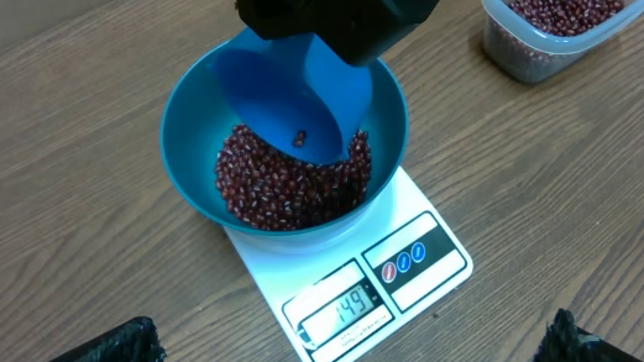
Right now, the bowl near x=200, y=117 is twenty-six centimetres from the gripper tips.
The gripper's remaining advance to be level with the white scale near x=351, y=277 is eighteen centimetres.
